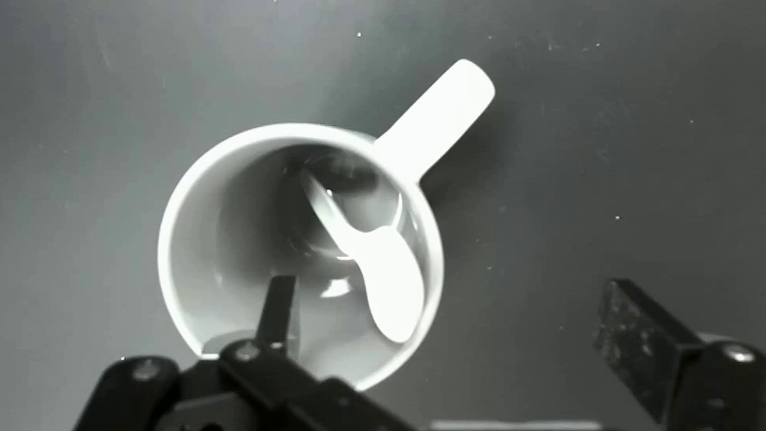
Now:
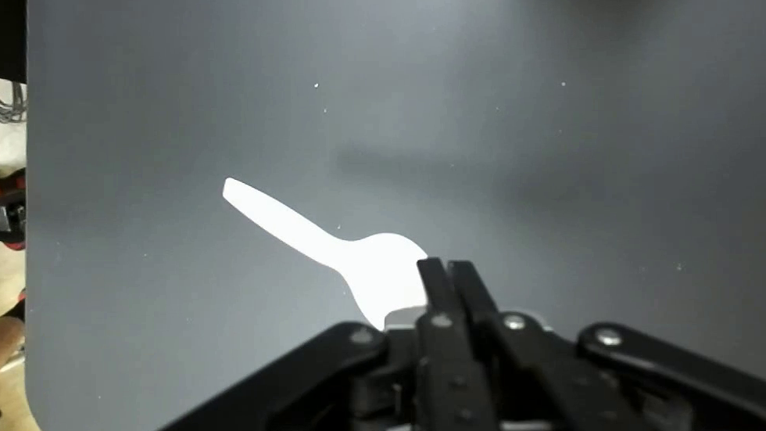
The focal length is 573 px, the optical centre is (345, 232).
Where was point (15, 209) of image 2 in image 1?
out of view
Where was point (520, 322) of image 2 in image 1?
on the gripper
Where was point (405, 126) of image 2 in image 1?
hidden
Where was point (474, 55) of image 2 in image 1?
hidden
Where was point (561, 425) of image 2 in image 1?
on the gripper
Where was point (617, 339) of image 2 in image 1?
on the gripper
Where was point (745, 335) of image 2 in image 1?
out of view
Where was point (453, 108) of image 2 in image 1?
hidden
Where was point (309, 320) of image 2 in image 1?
out of view
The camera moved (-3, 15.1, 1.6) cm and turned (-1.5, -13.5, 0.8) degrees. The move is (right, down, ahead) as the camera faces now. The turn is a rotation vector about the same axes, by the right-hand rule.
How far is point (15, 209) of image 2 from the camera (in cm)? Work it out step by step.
Match in image 1: out of view, so can't triangulate
Depth ~ 48.9 cm
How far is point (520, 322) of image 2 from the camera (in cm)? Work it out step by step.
Match in image 1: it moves with the camera, so can't triangulate
Depth ~ 12.8 cm
